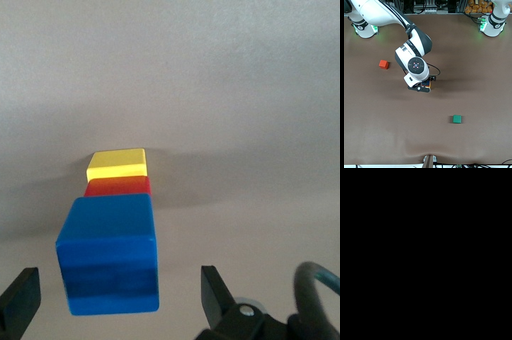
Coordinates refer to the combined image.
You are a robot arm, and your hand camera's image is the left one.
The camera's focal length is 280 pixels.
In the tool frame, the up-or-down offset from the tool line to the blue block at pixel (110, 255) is 2.1 centimetres up.
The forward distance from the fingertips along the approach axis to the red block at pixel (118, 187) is 5.1 centimetres.
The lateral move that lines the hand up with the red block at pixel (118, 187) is 0.4 centimetres to the left.
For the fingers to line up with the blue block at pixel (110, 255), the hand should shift 0.4 centimetres to the left.
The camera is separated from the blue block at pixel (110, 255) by 13.7 centimetres.
